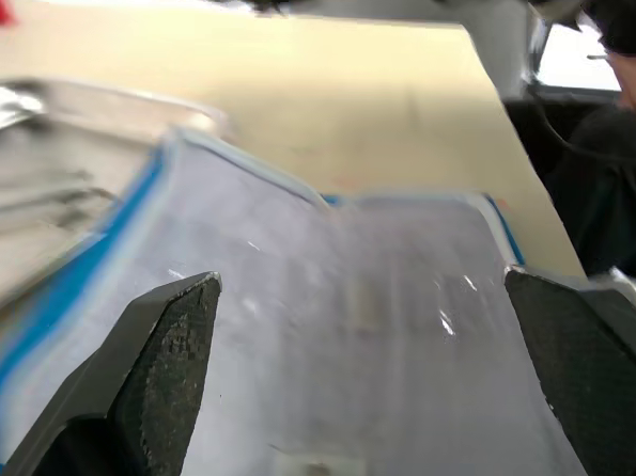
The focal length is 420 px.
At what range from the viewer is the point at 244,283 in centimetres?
16.7

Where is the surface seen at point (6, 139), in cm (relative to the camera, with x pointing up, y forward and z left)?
(7.1, 30.2, 22.4)

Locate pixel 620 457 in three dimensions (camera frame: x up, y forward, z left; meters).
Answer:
(-0.034, 0.063, -0.047)

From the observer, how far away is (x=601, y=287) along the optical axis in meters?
0.080

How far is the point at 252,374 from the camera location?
137 millimetres

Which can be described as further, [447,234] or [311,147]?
[311,147]

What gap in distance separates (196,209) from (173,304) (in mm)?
120

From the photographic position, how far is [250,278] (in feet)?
0.558

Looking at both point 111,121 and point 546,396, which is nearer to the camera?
point 546,396

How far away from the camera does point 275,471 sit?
0.386 feet

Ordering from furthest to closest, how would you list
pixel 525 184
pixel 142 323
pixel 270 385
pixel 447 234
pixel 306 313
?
pixel 525 184
pixel 447 234
pixel 306 313
pixel 270 385
pixel 142 323

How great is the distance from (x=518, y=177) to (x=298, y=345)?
197 mm

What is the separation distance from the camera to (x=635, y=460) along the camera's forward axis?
0.198 feet

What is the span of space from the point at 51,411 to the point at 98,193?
218mm

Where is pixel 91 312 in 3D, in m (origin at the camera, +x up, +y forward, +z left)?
(-0.022, 0.122, 0.066)

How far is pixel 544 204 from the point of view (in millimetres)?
243

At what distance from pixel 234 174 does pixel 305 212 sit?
0.044 meters

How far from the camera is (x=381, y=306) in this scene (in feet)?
0.568

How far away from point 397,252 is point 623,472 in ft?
0.461

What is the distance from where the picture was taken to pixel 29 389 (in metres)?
0.107

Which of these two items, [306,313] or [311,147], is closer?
[306,313]

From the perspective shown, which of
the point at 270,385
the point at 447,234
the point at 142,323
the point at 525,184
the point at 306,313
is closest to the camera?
the point at 142,323
